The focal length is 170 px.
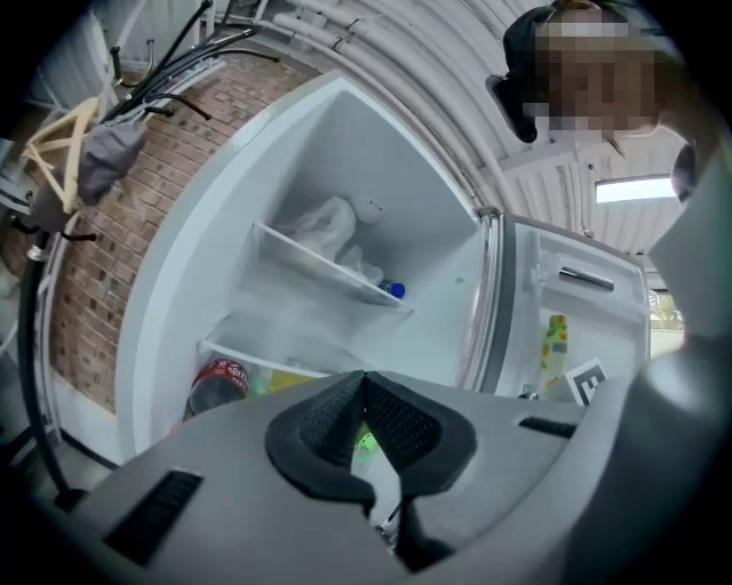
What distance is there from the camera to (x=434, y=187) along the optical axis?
1.064 ft

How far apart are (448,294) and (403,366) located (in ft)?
0.689

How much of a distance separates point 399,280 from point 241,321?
0.503 meters

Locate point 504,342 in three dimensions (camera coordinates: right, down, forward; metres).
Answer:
(0.247, 0.096, 0.256)

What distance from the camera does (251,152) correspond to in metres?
0.124

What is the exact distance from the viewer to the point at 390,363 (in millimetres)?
439

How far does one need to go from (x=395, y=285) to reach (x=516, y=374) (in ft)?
1.121

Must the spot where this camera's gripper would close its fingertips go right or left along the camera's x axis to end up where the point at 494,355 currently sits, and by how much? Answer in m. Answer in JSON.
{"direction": "right", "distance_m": 0.221}

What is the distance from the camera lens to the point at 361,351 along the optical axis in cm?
54.4

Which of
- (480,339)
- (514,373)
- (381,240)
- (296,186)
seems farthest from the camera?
(381,240)

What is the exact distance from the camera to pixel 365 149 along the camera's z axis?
0.283m

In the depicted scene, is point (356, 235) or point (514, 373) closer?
point (514, 373)

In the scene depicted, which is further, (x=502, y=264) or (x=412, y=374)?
(x=412, y=374)

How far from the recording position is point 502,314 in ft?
0.909

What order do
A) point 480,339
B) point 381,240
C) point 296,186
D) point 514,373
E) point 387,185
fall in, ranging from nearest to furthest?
point 514,373, point 480,339, point 387,185, point 296,186, point 381,240

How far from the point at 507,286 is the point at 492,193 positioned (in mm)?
1561

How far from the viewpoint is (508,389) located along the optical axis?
219 mm

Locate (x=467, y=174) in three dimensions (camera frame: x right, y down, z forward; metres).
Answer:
(0.846, -0.977, 1.189)

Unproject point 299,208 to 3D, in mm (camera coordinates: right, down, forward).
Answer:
(-210, -247, 482)

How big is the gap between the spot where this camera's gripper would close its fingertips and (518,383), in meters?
0.282

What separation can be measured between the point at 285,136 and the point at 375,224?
369 mm

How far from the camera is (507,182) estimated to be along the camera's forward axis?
1.300m

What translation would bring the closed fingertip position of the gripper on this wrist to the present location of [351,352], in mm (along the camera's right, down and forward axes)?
(-63, 170, 473)

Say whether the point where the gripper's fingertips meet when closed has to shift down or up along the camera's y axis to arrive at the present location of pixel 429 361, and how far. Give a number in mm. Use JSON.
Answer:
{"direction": "down", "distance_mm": 110}

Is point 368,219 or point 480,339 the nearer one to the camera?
point 480,339

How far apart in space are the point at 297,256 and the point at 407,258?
1.104ft

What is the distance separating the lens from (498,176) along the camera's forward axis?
104.8 cm
